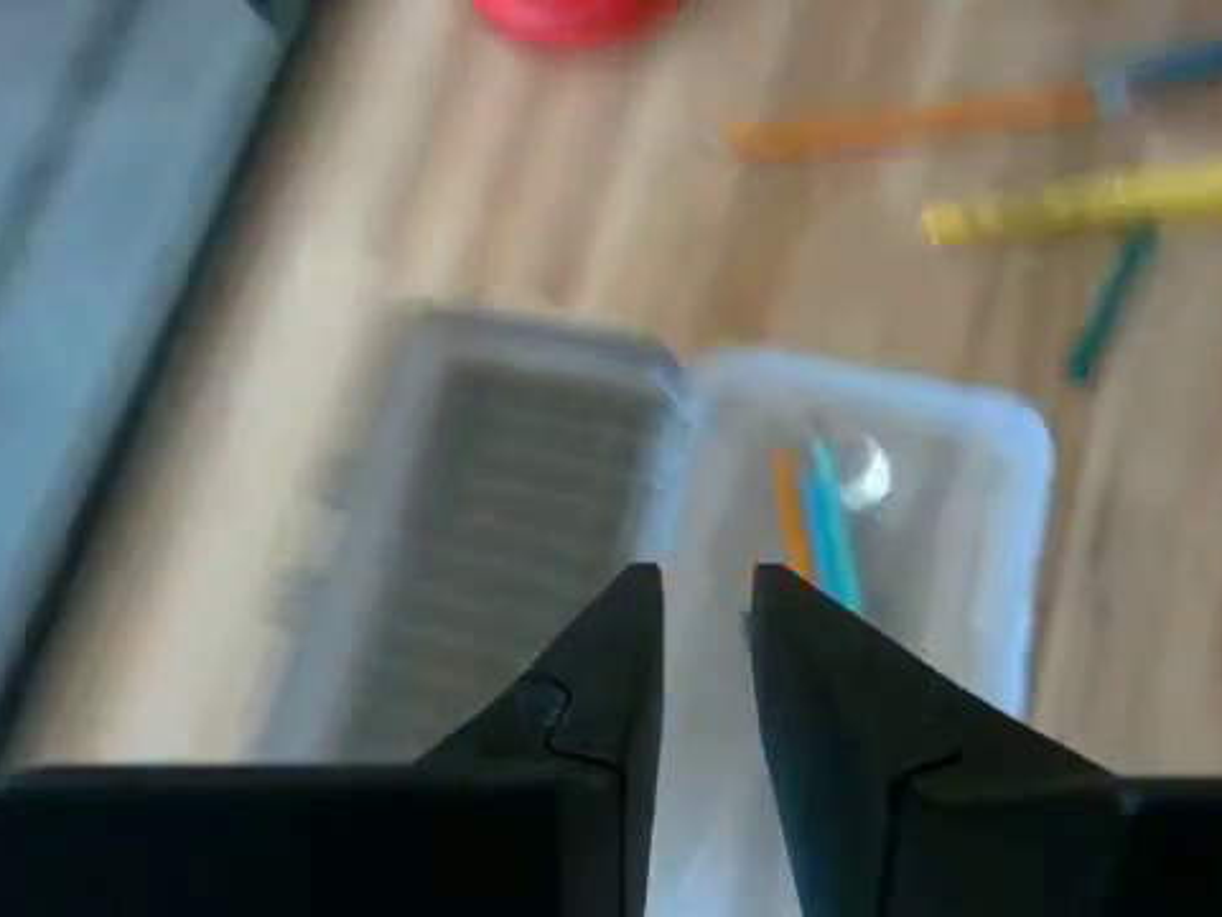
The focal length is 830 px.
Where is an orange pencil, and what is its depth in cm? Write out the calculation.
Location: (1039, 110)
Edges: (733, 147), (1099, 103)
Apparent size = sqrt((1099 - 733)**2 + (147 - 103)**2) = 369 px
True size ~ 15.9 cm
Depth = focal length * true size / apparent size = 830 * 15.9 / 369 = 35.8 cm
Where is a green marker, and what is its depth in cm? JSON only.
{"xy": [1136, 250], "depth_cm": 33.4}
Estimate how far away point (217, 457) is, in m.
0.39
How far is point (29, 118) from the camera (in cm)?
162.6
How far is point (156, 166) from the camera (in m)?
1.51
